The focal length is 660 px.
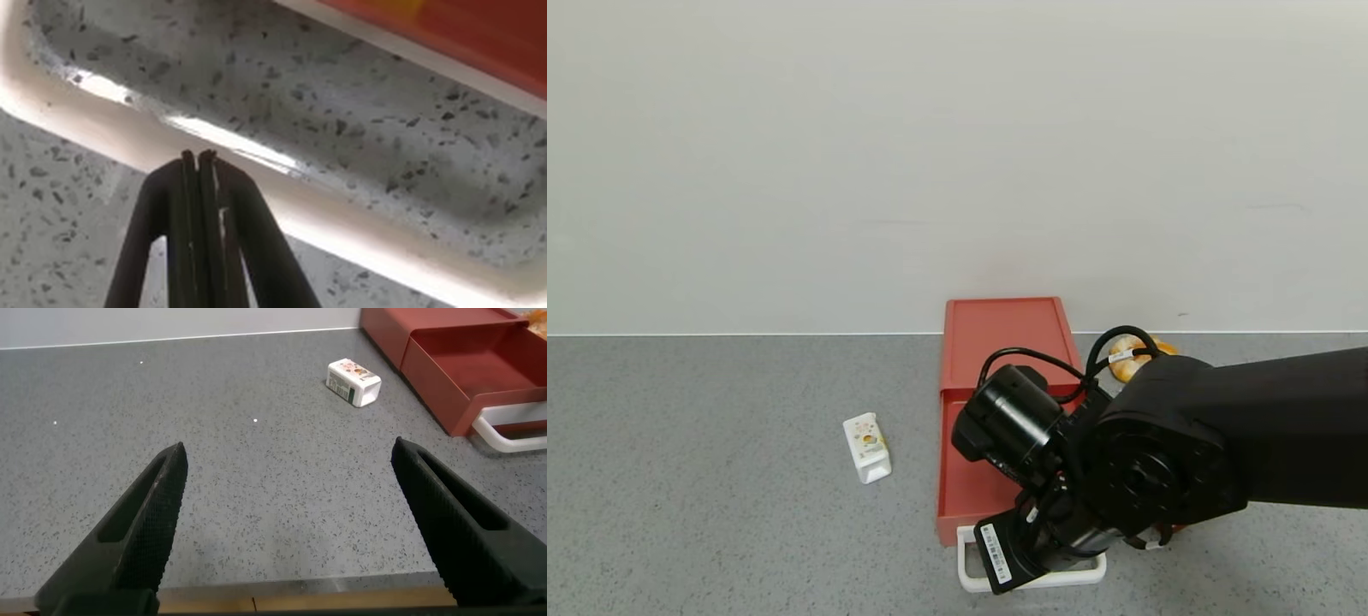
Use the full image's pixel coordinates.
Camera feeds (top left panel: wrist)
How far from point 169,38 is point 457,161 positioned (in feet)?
0.271

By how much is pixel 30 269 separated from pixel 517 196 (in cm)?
14.2

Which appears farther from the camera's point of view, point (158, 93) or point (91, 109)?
point (158, 93)

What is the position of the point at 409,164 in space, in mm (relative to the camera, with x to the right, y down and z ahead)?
(35, 3, 185)

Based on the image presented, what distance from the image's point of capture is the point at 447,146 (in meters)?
0.184

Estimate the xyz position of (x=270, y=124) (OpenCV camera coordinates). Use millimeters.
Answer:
(-1, -8, 181)

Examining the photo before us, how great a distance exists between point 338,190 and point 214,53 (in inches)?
2.01

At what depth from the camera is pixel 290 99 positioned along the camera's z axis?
0.585ft

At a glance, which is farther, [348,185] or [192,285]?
[348,185]

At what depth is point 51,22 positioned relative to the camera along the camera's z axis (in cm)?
16.9

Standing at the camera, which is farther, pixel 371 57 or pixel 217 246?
pixel 371 57

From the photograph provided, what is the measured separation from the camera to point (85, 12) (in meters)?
0.169

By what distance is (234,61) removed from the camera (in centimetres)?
17.5

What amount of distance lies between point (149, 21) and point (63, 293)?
0.295 ft

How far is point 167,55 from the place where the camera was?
0.173 meters

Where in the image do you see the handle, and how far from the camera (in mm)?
(413, 266), 159 mm

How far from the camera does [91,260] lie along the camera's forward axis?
0.194 meters

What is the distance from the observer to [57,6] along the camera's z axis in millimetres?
168
